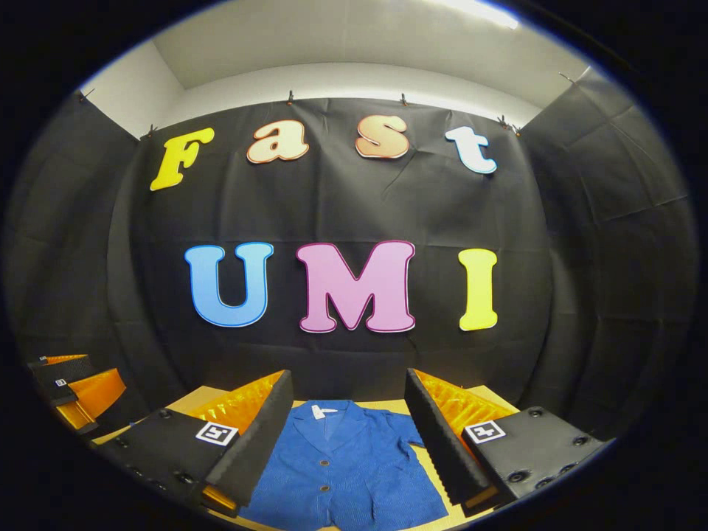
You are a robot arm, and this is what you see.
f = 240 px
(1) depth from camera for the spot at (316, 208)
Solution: 71.9 centimeters from the camera.
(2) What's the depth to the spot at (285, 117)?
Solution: 76.2 centimeters, roughly.
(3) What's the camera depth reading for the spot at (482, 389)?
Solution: Estimated at 68.0 centimeters.
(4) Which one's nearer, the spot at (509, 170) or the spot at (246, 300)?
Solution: That would be the spot at (246, 300).
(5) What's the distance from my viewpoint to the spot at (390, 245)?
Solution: Around 71.8 centimeters.
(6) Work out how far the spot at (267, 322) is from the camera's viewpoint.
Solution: About 68.6 centimeters from the camera.
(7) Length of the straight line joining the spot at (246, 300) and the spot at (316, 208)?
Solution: 39.4 centimeters or so.
